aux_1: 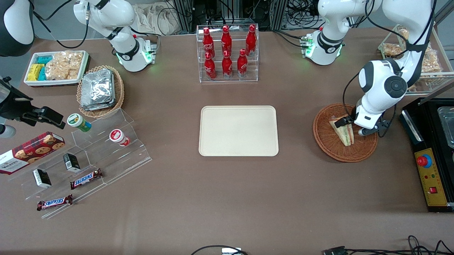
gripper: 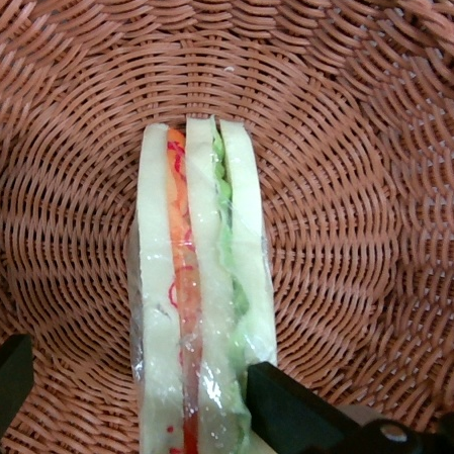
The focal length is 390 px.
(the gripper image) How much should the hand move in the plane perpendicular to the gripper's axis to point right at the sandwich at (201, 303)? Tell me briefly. 2.1 centimeters right and 2.1 centimeters up, then it's aligned.
